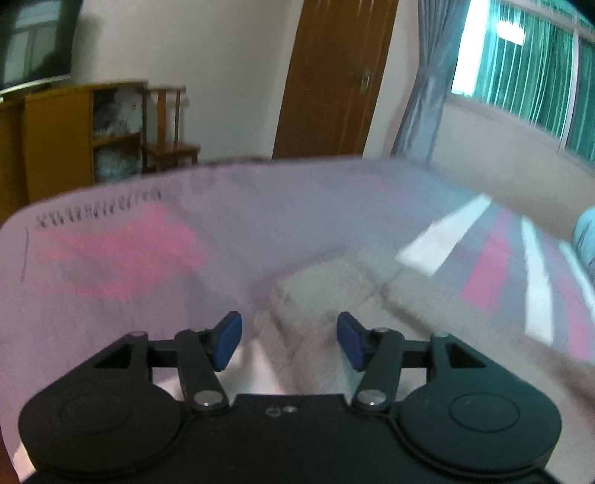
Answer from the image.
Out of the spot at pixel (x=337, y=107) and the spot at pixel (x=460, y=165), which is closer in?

spot at pixel (x=460, y=165)

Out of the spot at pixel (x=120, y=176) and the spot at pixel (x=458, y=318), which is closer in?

spot at pixel (x=458, y=318)

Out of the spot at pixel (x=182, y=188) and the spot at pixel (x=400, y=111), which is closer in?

spot at pixel (x=182, y=188)

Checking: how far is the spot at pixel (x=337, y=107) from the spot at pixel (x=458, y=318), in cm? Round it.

185

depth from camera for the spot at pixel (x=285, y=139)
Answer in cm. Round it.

208

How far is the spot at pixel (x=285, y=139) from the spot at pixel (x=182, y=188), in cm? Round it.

192

